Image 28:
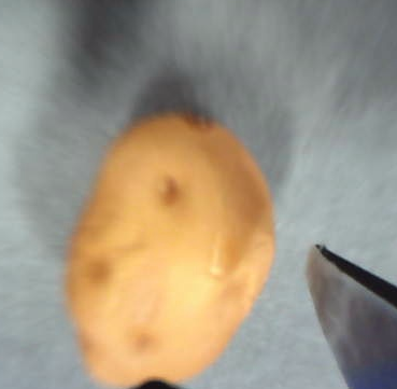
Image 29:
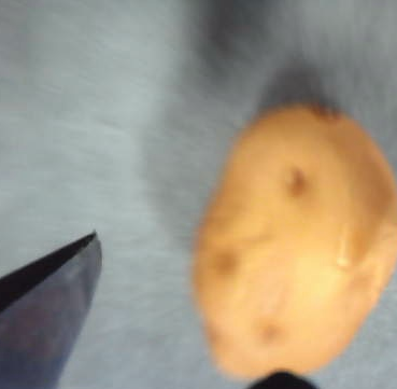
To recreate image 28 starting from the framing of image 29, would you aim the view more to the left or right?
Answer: Right.
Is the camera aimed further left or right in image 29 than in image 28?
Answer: Left.
